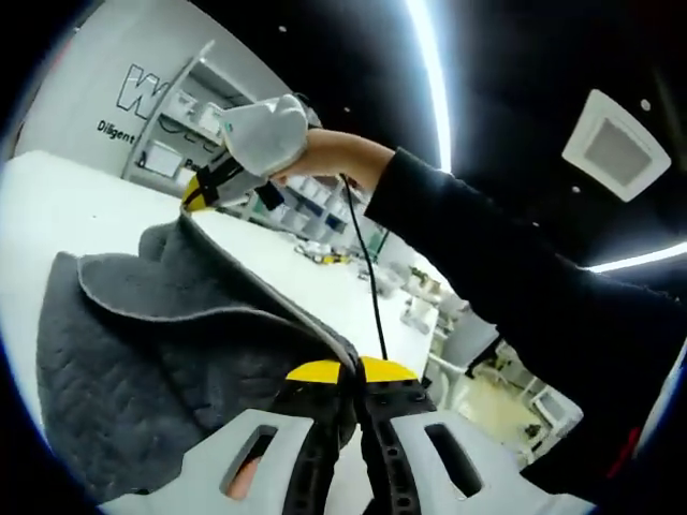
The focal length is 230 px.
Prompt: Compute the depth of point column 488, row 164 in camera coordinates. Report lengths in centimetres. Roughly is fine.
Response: 276 centimetres

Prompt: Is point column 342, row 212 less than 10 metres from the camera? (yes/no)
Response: yes

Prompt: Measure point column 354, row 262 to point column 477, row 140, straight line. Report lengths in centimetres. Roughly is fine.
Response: 249 centimetres

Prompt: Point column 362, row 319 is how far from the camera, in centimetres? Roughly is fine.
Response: 59 centimetres

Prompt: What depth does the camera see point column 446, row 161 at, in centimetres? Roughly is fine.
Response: 285 centimetres

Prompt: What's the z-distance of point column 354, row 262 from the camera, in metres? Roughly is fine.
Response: 1.58 metres

